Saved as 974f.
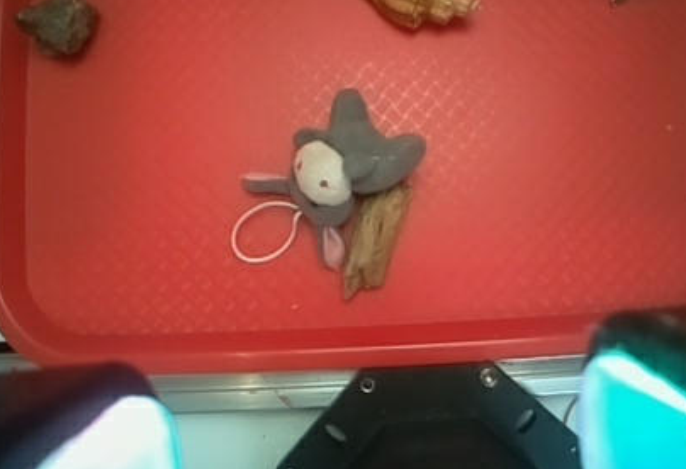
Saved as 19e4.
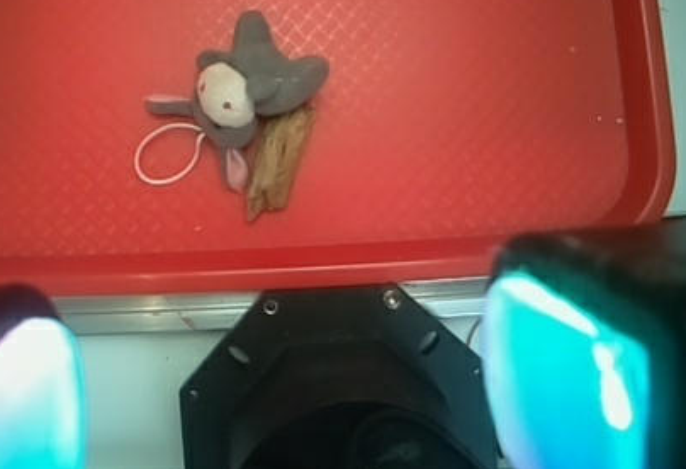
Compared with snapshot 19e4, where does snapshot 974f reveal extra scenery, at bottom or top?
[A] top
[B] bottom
[A]
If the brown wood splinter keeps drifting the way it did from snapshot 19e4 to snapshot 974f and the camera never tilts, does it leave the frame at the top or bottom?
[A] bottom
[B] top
[A]
